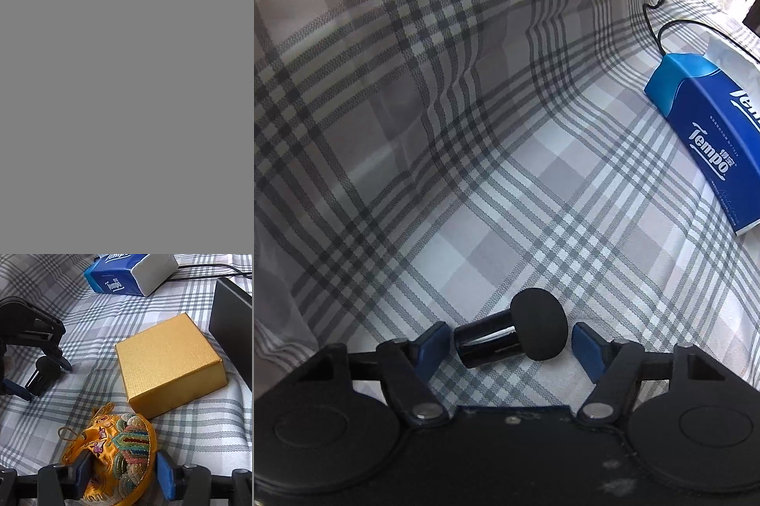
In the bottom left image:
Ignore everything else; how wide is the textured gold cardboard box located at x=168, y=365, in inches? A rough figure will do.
3 inches
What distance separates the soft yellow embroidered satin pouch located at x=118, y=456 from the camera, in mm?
129 millimetres
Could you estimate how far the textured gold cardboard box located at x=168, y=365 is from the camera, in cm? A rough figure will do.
19 centimetres
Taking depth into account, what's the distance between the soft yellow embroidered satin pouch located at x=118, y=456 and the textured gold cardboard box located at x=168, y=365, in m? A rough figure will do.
0.10 metres
